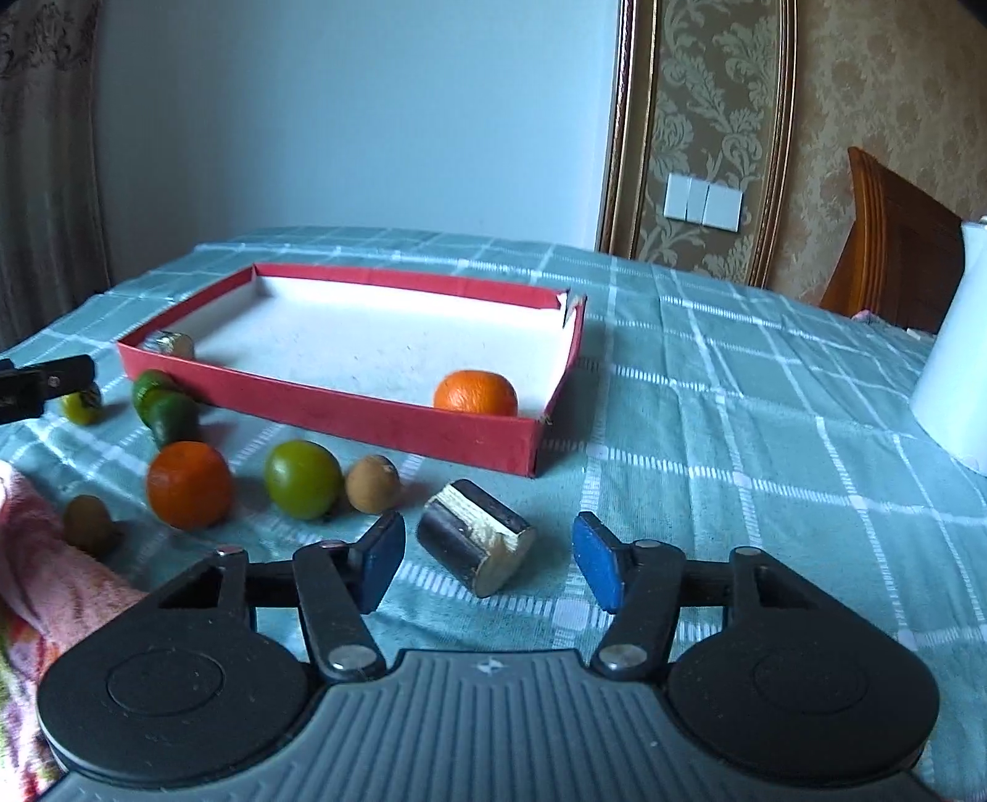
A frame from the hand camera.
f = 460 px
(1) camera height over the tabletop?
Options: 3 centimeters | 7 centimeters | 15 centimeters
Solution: 15 centimeters
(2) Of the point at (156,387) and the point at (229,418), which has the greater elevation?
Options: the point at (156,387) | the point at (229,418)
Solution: the point at (156,387)
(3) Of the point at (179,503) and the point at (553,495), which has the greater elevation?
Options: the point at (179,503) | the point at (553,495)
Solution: the point at (179,503)
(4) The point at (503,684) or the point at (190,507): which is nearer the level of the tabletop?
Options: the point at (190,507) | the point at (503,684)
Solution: the point at (190,507)
